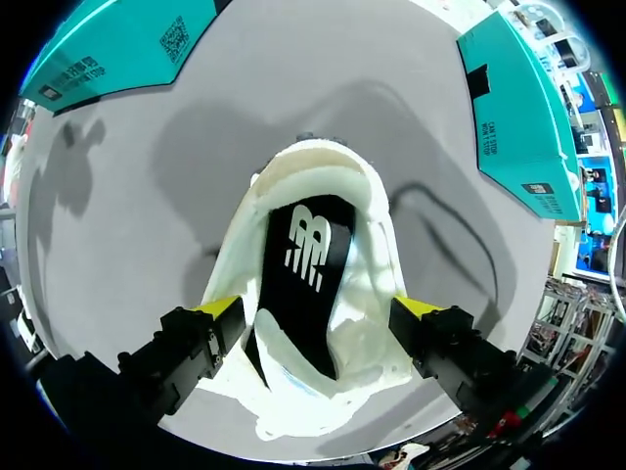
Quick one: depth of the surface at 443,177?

About 21 cm.

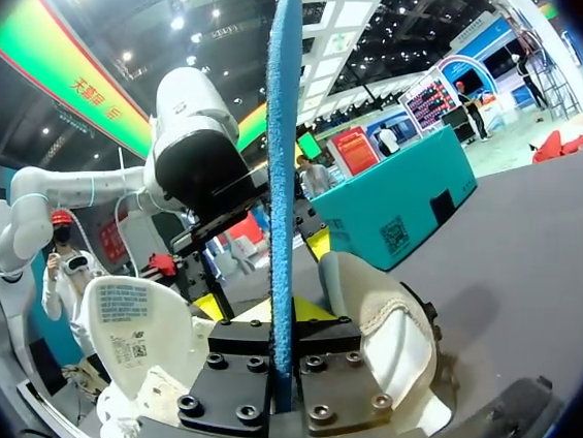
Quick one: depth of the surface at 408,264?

About 27 cm.

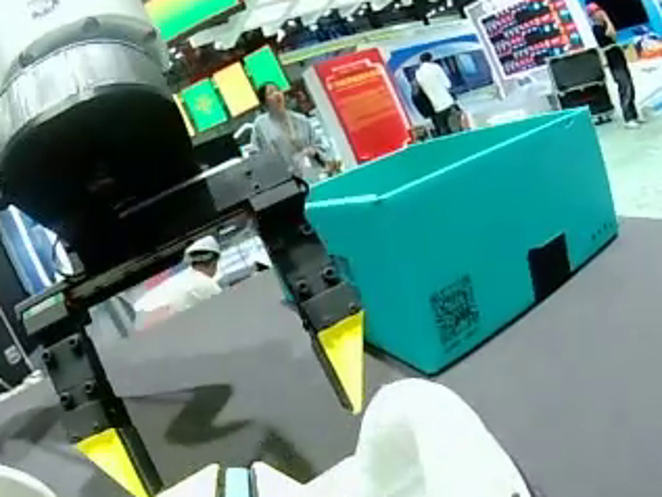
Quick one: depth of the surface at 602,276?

About 36 cm.

